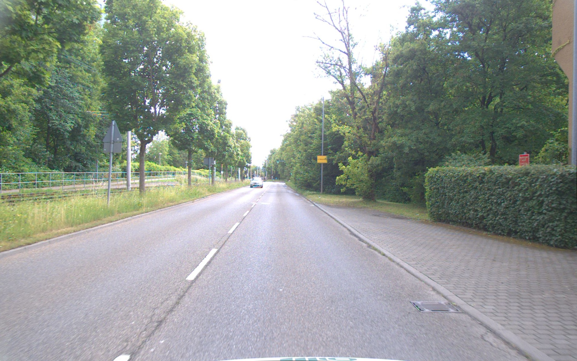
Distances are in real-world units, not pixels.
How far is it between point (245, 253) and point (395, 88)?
60.2 ft

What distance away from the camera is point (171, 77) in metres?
21.2

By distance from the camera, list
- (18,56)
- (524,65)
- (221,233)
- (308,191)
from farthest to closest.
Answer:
(308,191)
(524,65)
(221,233)
(18,56)

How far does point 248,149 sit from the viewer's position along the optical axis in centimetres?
7564

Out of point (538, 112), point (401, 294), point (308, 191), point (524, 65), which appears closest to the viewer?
point (401, 294)

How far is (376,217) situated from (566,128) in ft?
25.6

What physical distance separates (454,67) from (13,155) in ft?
109

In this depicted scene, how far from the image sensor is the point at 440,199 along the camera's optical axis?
1671 centimetres

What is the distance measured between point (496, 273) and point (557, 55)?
14.4 meters

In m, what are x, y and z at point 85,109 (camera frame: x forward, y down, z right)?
(44.10, -5.92, -18.88)

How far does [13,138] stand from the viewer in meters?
35.6

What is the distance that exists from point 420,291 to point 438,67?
19.5m

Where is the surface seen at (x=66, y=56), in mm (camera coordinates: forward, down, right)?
(11596, -2748, -5416)

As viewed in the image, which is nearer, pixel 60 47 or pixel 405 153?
pixel 60 47

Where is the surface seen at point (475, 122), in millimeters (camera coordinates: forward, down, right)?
(21357, -2307, 8025)

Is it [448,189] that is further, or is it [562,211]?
[448,189]

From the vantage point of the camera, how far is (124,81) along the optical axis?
21.5 m

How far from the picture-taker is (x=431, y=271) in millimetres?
8136

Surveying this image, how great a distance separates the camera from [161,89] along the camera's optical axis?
21296 millimetres

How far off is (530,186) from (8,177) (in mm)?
34867

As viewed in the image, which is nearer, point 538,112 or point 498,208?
point 498,208

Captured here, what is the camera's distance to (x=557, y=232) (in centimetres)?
1112

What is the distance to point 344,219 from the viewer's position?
18071 mm
